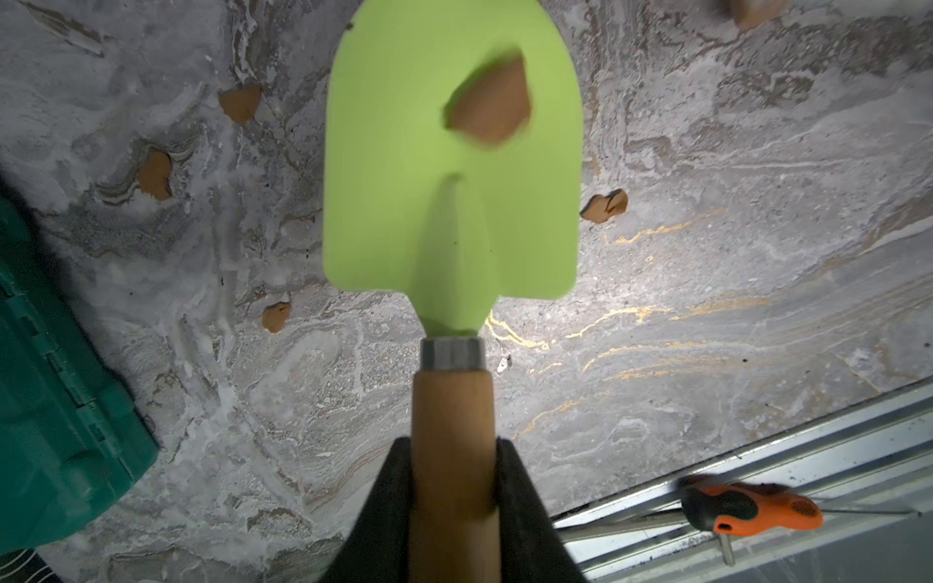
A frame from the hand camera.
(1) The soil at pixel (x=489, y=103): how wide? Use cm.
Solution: 2.4 cm.
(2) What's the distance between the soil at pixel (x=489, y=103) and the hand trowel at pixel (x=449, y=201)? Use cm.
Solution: 2.8 cm.
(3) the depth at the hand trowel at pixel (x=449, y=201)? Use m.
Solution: 0.092 m.
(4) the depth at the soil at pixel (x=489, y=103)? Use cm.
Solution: 9.1 cm.
